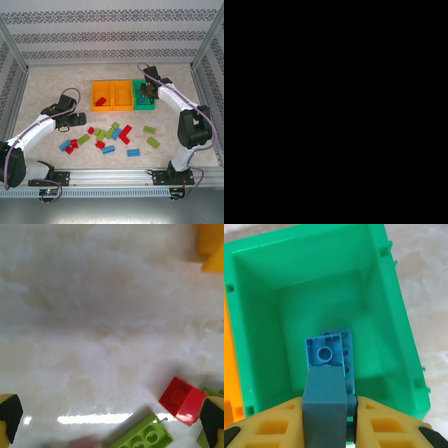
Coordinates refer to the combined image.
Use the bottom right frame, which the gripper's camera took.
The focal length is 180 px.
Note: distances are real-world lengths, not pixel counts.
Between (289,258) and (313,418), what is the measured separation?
133mm

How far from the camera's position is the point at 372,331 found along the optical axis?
197 millimetres

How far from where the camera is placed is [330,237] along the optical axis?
13.8 cm

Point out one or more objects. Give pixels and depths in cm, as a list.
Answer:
- lighter blue brick (336, 350): 15.9 cm
- blue plastic brick (324, 403): 7.1 cm

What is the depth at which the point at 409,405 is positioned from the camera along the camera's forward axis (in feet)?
0.420

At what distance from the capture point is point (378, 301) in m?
0.151

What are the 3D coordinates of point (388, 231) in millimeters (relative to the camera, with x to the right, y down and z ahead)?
(57, -115, 204)

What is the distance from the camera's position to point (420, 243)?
0.200 metres

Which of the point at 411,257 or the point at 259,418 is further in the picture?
the point at 411,257

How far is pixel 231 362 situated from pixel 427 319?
0.187 m

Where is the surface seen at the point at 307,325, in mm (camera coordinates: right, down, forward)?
(-32, -11, 202)

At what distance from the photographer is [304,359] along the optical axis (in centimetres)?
19.9

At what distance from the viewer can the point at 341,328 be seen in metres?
0.180

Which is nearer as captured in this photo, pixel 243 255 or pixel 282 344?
pixel 243 255

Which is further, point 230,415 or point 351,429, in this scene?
point 230,415

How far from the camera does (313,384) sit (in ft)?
0.272

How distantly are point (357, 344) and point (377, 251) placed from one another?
0.098 m

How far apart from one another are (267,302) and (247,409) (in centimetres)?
9.9
